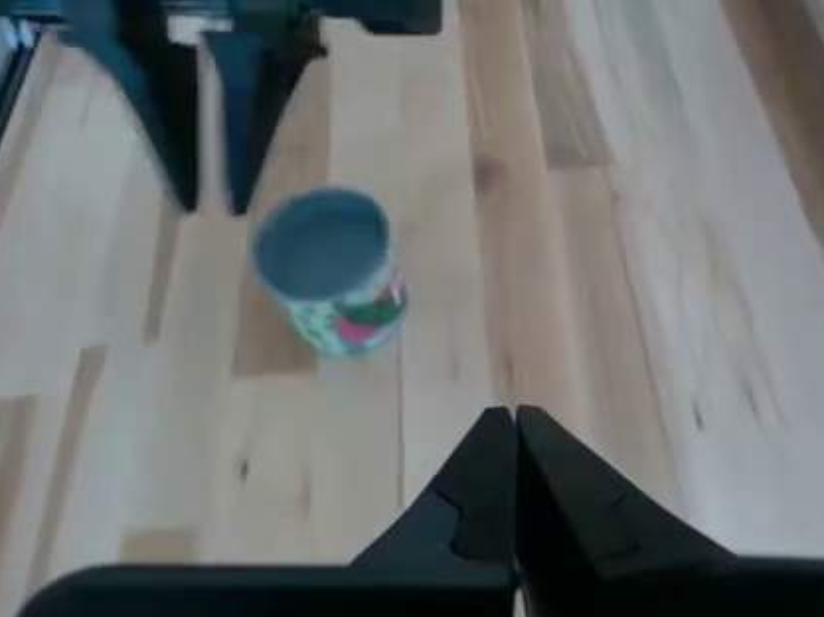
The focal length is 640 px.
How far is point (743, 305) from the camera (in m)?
0.320
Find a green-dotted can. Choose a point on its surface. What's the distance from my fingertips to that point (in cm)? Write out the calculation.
Where the fingertips would meet: pixel (507, 438), depth ≈ 10.9 cm
Green-dotted can: pixel (325, 264), depth ≈ 29.1 cm
Forward = object depth - fingertip depth = 29.1 - 10.9 = 18.2 cm
Right of the fingertips ≈ -6.5 cm
Down from the fingertips ≈ -4.8 cm
Total distance = √(forward² + right² + down²) = √(18.2² + (-6.5)² + (-4.8)²) = 19.9 cm
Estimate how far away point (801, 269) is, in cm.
32.5
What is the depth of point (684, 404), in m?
0.299
